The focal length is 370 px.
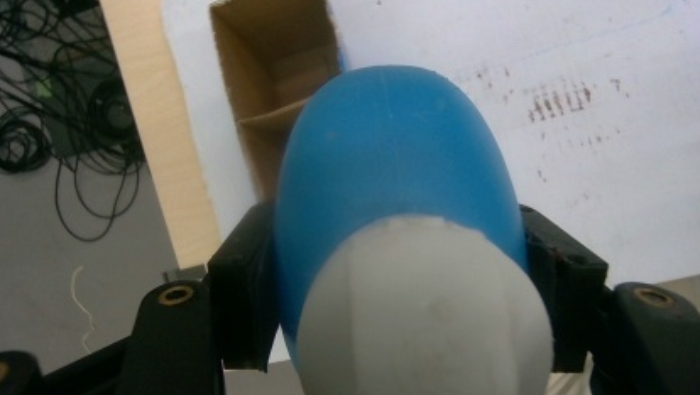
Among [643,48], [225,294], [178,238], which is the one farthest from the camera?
[178,238]

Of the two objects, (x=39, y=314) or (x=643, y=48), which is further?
(x=39, y=314)

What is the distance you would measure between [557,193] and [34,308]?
183.3 centimetres

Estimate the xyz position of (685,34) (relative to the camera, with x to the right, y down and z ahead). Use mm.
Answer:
(373, -182, 404)

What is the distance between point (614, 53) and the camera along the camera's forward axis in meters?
0.41

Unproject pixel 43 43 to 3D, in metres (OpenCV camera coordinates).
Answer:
(-1.019, -0.514, 1.224)

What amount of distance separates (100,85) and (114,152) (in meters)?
0.23

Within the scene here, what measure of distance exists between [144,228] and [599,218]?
1388 millimetres

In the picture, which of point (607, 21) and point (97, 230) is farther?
point (97, 230)

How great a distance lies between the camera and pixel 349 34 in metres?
0.45

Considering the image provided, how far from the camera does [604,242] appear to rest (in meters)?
0.43

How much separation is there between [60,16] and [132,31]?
102.7cm

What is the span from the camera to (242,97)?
33.1 cm

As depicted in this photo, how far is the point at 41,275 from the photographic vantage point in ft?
4.64

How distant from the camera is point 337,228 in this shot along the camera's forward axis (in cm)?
7.2

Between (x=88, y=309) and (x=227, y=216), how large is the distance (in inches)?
50.94

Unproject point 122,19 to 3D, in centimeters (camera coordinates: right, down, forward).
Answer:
(-30.8, -24.2, 49.8)

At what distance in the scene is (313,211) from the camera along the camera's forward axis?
0.08 meters

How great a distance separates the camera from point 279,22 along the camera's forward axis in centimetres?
36.5

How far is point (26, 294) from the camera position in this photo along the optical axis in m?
1.43

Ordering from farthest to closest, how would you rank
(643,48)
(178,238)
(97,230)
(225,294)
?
(97,230) → (178,238) → (643,48) → (225,294)

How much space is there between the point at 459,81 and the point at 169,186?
0.41m

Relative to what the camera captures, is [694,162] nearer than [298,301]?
No
